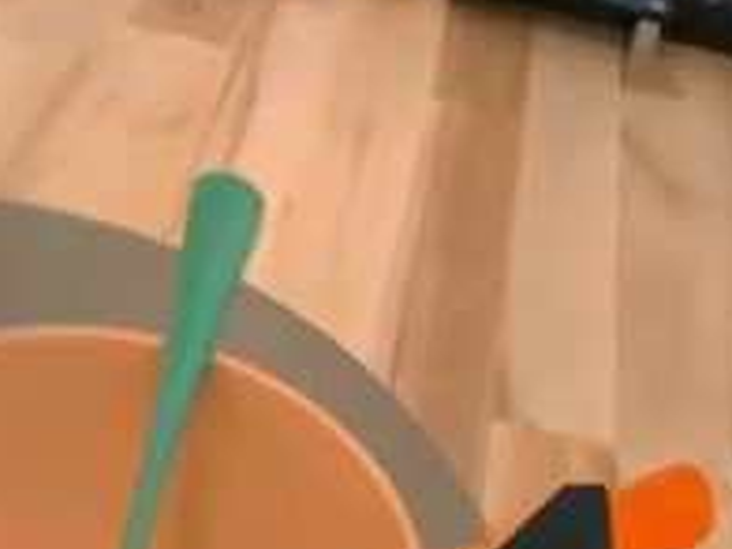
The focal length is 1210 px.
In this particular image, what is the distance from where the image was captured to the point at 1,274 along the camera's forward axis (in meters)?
0.42

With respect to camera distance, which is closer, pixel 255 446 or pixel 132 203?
pixel 255 446

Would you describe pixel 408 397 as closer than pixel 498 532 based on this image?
No

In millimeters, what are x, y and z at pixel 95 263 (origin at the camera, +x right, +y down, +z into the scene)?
(-89, -3, 431)

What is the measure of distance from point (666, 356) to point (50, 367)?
9.06 inches

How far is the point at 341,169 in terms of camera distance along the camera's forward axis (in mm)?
493

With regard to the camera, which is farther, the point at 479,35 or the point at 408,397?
the point at 479,35

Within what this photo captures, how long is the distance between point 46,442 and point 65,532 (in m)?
0.02

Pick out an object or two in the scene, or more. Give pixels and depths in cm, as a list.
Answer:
- orange-handled utensil [644,520]: 24.2 cm
- green-handled utensil [188,345]: 29.5 cm

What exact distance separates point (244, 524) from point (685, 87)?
14.97 inches

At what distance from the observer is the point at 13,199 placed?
448 mm

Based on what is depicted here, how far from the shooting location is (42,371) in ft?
0.98

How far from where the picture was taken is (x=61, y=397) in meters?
0.30

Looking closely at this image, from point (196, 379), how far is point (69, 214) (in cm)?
17.0

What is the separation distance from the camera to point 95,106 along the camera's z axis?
19.65 inches

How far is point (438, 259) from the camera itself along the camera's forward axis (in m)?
0.46

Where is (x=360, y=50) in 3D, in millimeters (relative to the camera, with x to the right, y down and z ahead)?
(-1, -101, 564)

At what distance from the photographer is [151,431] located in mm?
297
